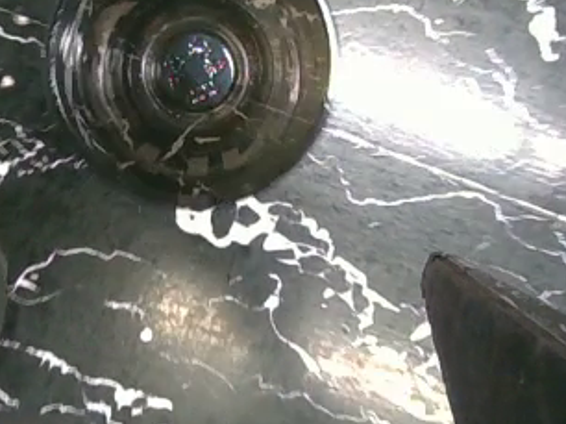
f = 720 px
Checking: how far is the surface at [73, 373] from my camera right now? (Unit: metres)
Estimated at 0.323 metres.

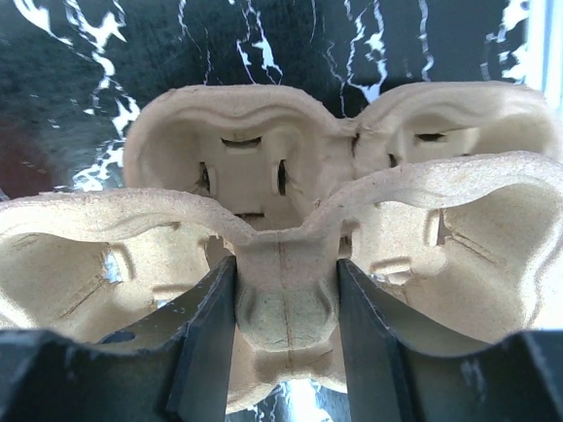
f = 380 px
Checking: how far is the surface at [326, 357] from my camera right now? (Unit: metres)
Estimated at 0.145 metres.

